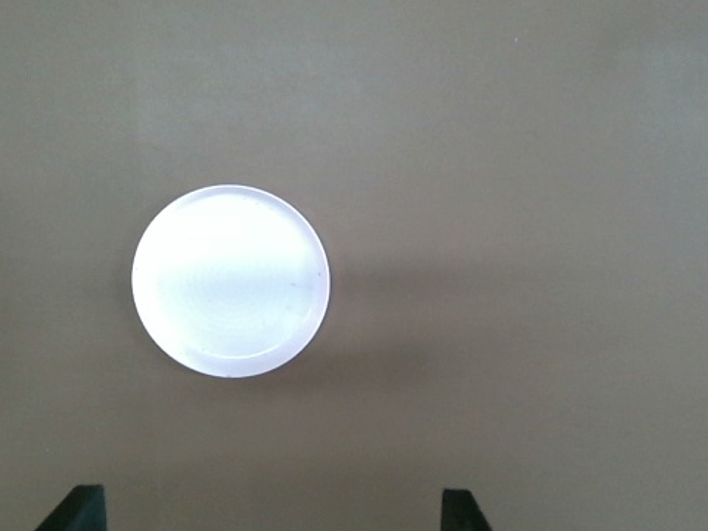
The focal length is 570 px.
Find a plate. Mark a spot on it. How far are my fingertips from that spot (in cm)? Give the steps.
Where the fingertips would meet: pixel (280, 502), depth: about 16.4 cm
Plate: pixel (230, 276), depth: about 55.2 cm
Forward = object depth - fingertip depth = 55.2 - 16.4 = 38.8 cm
Right of the fingertips: about -7.3 cm
Down from the fingertips: about -7.8 cm
Straight-line distance = sqrt(forward^2 + right^2 + down^2) = sqrt(38.8^2 + (-7.3)^2 + (-7.8)^2) = 40.2 cm
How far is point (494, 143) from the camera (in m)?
0.541
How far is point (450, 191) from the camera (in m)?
0.549
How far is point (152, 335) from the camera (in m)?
0.547
